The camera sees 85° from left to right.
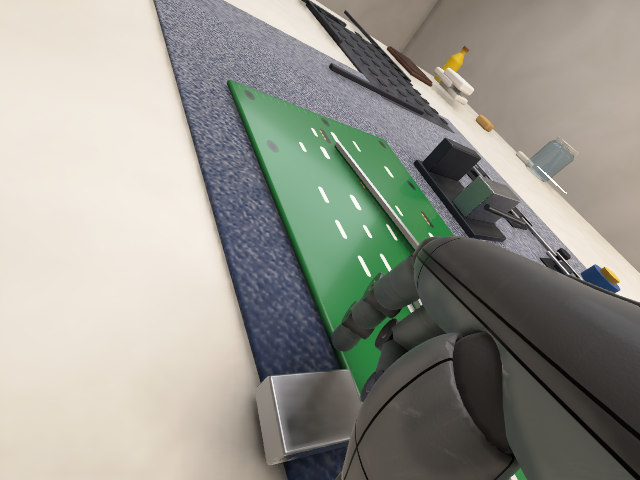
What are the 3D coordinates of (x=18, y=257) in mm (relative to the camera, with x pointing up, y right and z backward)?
(-9, -160, -186)

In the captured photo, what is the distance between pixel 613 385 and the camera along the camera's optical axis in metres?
0.055

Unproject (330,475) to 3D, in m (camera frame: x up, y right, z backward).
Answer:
(-0.131, 0.006, -0.194)

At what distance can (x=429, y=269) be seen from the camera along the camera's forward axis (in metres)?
0.120

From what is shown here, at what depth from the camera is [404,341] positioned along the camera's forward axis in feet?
0.574

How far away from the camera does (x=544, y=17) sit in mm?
1963

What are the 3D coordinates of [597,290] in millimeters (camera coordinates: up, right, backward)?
(-12, 65, -82)

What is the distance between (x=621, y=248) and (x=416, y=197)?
1704 mm

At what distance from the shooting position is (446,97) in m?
1.577

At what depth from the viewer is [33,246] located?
0.635ft

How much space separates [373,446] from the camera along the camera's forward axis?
87mm

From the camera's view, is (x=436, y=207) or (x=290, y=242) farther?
(x=436, y=207)

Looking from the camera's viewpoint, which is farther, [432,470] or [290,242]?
[290,242]

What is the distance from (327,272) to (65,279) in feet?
0.587

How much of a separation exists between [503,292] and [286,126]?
393 mm

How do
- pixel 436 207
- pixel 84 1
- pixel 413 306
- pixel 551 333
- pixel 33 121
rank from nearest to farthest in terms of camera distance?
pixel 551 333
pixel 33 121
pixel 413 306
pixel 84 1
pixel 436 207

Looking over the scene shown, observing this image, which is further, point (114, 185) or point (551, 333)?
point (114, 185)

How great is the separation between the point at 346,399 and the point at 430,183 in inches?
18.98

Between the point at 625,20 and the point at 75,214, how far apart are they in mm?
2430

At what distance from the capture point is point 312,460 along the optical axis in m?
0.194

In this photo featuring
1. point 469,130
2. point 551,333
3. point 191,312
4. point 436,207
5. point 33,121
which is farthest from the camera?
point 469,130

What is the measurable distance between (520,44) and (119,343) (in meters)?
2.569

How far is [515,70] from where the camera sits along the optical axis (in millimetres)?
2066
